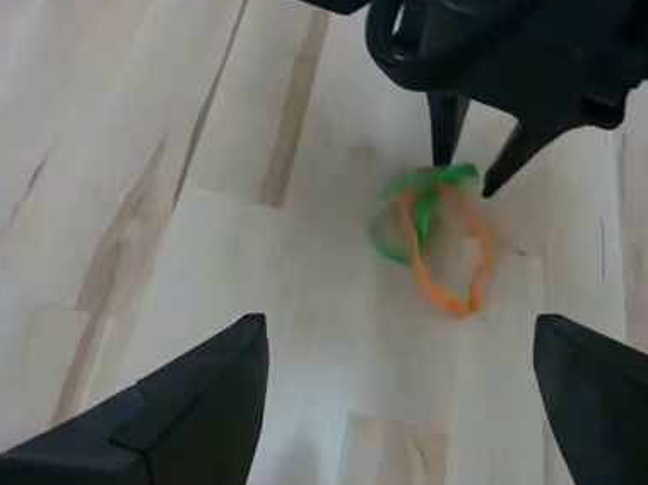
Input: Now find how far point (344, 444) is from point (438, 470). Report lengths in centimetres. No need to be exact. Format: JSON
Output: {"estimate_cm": 4}
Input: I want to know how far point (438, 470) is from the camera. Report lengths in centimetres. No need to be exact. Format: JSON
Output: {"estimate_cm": 22}
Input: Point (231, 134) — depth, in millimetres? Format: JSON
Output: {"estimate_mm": 258}
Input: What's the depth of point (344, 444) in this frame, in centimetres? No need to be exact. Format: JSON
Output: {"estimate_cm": 21}
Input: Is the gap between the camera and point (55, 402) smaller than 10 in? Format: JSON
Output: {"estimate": true}
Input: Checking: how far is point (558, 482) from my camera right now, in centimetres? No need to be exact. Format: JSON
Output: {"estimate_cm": 22}
